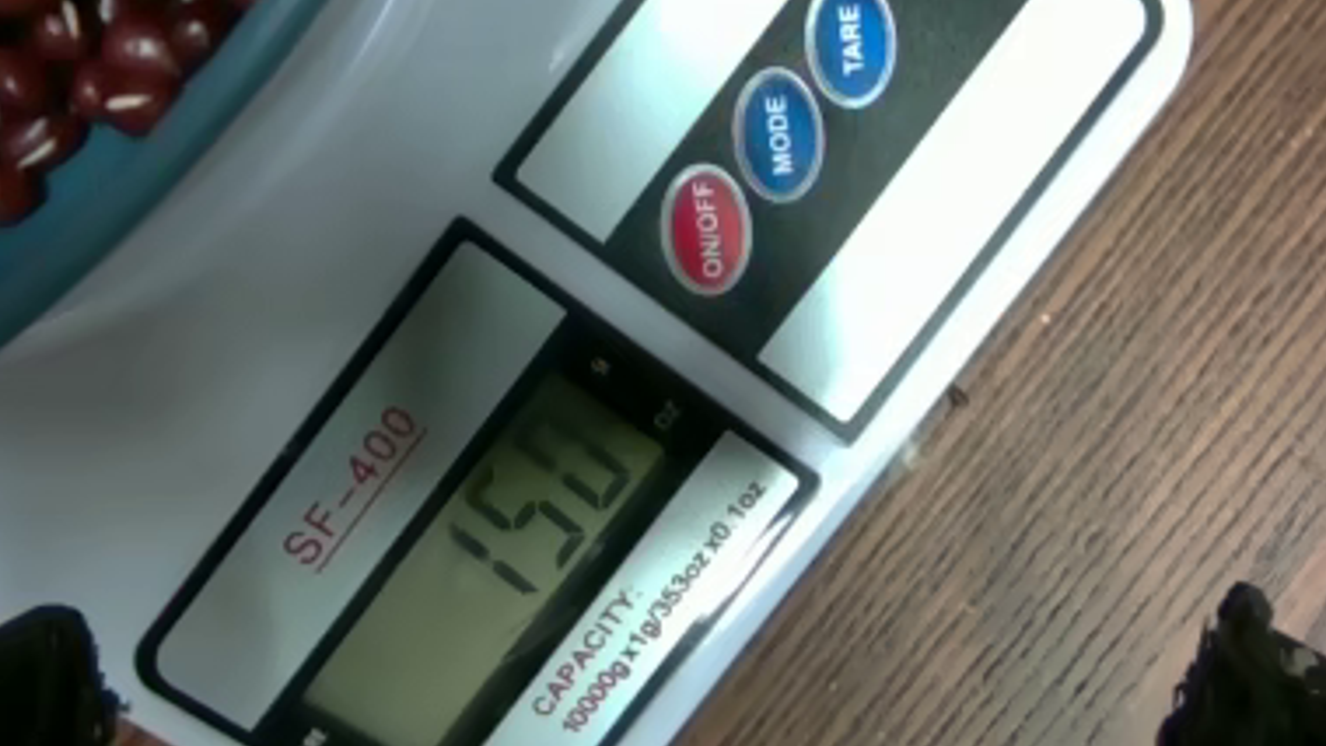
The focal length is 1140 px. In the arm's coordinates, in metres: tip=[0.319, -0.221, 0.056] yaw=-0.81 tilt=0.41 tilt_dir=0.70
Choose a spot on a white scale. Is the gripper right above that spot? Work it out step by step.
White scale: pixel (425, 450)
Where the gripper would land: (648, 525)
Offset right in the image: about -0.026 m
Offset up in the image: about 0.010 m
Image right, in the arm's axes = (cos(yaw), sin(yaw)) = (cos(-0.81), sin(-0.81)) = (0.689, -0.724)
Image up, in the arm's axes = (-sin(yaw), cos(yaw)) = (0.724, 0.689)
Move = offset right * image right + offset up * image up = -0.026 * (0.689, -0.724) + 0.010 * (0.724, 0.689) = (-0.011, 0.026) m
Target = tip + move = (0.319, -0.221) + (-0.011, 0.026) = (0.308, -0.195) m
Length of the move = sqrt((-0.011)^2 + 0.026^2) = 0.028 m
Lined up (within 0.02 m)? 0.028 >= 0.02, so no
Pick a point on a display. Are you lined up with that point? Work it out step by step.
Display: pixel (565, 467)
Where the gripper would land: (648, 525)
Offset right in the image: about -0.010 m
Offset up in the image: about 0.008 m
Image right, in the arm's axes = (cos(yaw), sin(yaw)) = (cos(-0.81), sin(-0.81)) = (0.689, -0.724)
Image up, in the arm's axes = (-sin(yaw), cos(yaw)) = (0.724, 0.689)
Move = offset right * image right + offset up * image up = -0.010 * (0.689, -0.724) + 0.008 * (0.724, 0.689) = (-0.001, 0.013) m
Target = tip + move = (0.319, -0.221) + (-0.001, 0.013) = (0.318, -0.208) m
Length of the move = sqrt((-0.001)^2 + 0.013^2) = 0.013 m
Lined up (within 0.02 m)? 0.013 < 0.02, so yes
